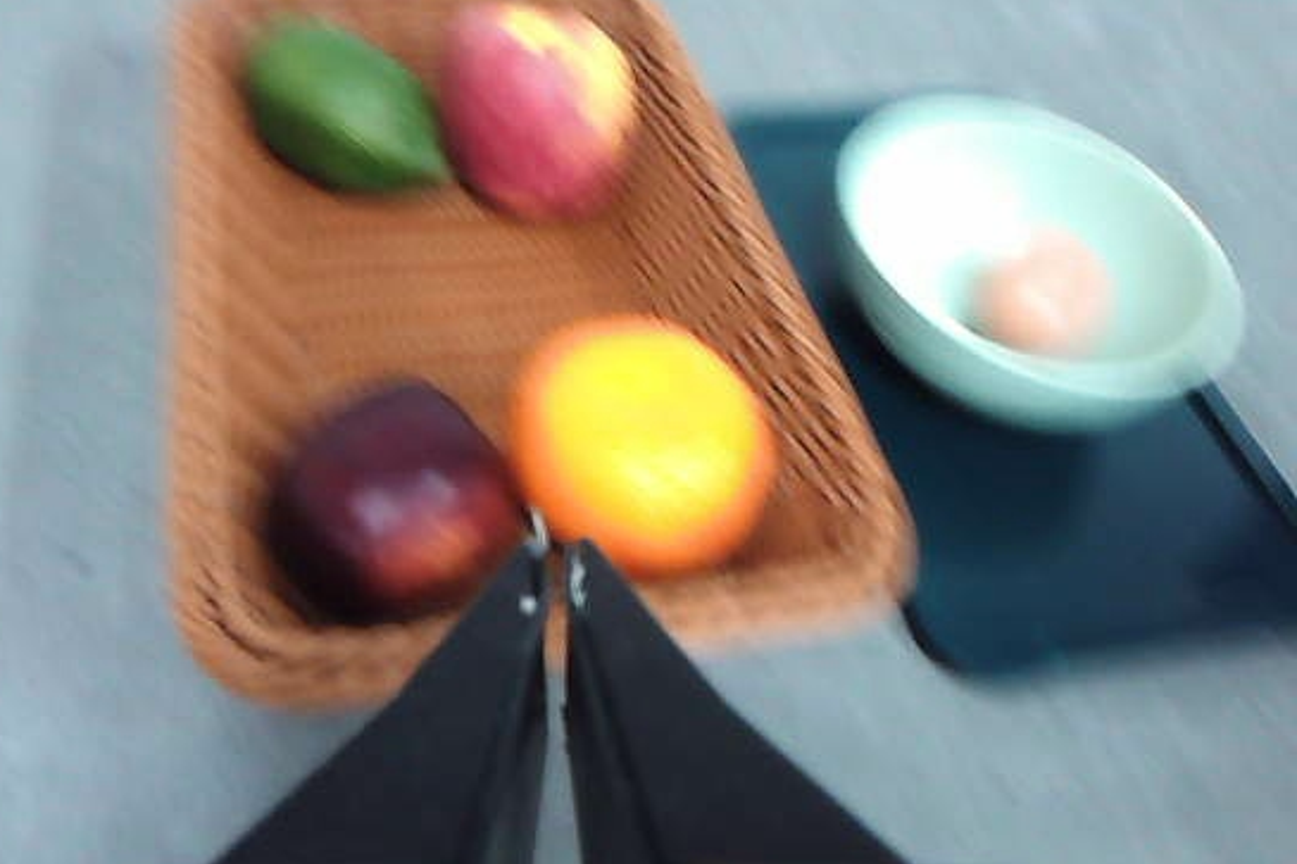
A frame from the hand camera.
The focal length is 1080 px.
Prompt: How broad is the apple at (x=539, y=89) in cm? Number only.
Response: 7.3

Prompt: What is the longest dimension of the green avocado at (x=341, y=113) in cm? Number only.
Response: 8.4

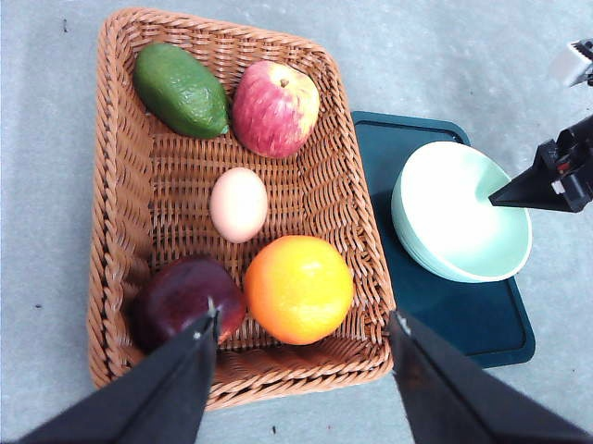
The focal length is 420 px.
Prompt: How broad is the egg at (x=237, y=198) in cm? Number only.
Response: 4.3

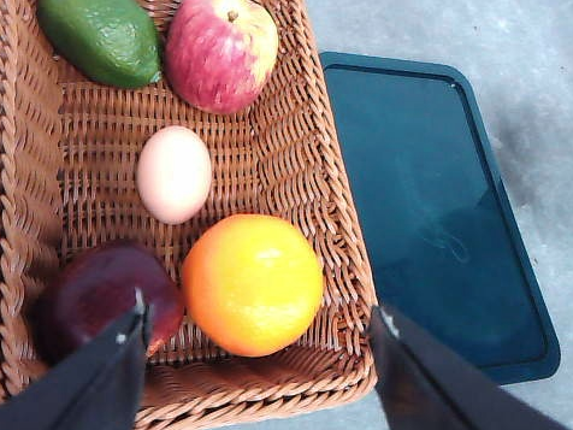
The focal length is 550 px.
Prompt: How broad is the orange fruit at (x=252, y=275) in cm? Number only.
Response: 7.4

